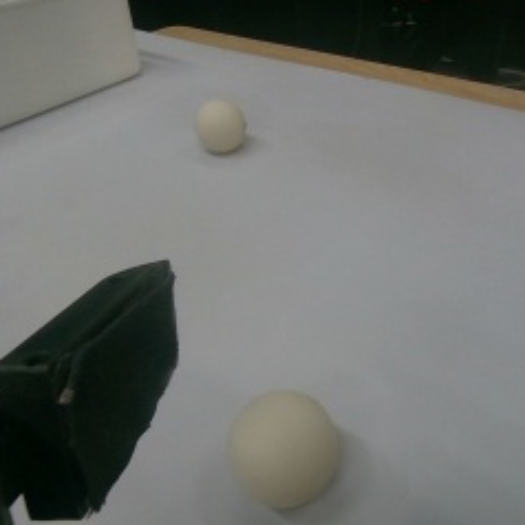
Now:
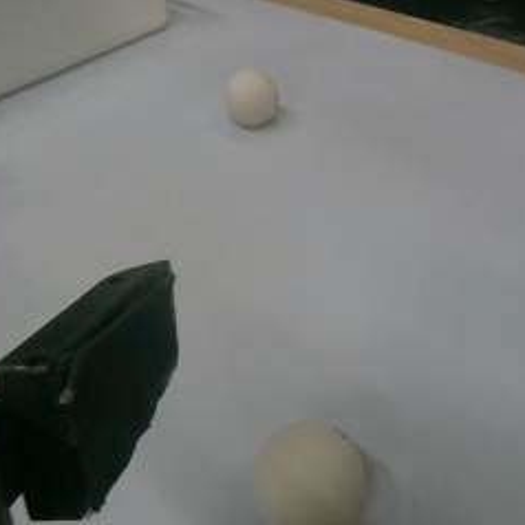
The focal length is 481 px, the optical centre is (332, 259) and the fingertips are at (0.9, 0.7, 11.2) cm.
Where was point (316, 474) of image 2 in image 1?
[289, 437]
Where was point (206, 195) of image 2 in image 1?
[179, 213]
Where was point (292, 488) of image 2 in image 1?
[266, 452]
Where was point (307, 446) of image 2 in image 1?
[280, 413]
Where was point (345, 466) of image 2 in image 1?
[318, 430]
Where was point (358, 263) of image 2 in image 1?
[331, 265]
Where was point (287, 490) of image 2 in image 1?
[262, 455]
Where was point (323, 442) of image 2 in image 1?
[296, 407]
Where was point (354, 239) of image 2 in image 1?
[325, 244]
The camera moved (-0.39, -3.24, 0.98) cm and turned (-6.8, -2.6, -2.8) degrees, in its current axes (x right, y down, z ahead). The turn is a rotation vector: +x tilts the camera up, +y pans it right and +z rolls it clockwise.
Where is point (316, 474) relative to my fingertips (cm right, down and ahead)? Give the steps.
Same point in image 1: (289, 437)
Lens distortion: small
Without the rotation = (289, 437) rotated by (6.8, 2.6, 2.8) degrees = (305, 372)
Shift in y = 372 - 474 = -102 px
Pixels from centre = 372 - 259 = 113 px
Depth = (focal length * move down - pixels from centre * move ahead) / shift = (481 * (-3.24) - 113 * 0.98) / (-102) = (-1558.44 - 110.74) / (-102) = -1669.18 / (-102) = 16.4 cm
Right of the camera = (x - centre x) * depth / focal length = (316 - 332) * 16.4 / 481 = -0.5 cm
Down from the camera = (y - centre y) * depth / focal length = (474 - 259) * 16.4 / 481 = 7.3 cm
From the fingertips = (right, down, depth) - fingertips = (-0.5, 7.3, 16.4) - (0.9, 0.7, 11.2) = (-1.4, 6.6, 5.2) cm
Would the fingertips close on that exact spot? no
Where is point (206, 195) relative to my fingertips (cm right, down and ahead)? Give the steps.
Same point in image 1: (179, 213)
Lens distortion: small
Without the rotation = (179, 213) rotated by (6.8, 2.6, 2.8) degrees = (204, 148)
Shift in y = 148 - 195 = -47 px
Pixels from centre = 148 - 259 = -111 px
Depth = (focal length * move down - pixels from centre * move ahead) / shift = (481 * (-3.24) - (-111) * 0.98) / (-47) = (-1558.44 - (-108.78)) / (-47) = -1449.66 / (-47) = 30.8 cm
Right of the camera = (x - centre x) * depth / focal length = (206 - 332) * 30.8 / 481 = -8.1 cm
Down from the camera = (y - centre y) * depth / focal length = (195 - 259) * 30.8 / 481 = -4.1 cm
From the fingertips = (right, down, depth) - fingertips = (-8.1, -4.1, 30.8) - (0.9, 0.7, 11.2) = (-9.0, -4.8, 19.6) cm
Would the fingertips close on that exact spot? no
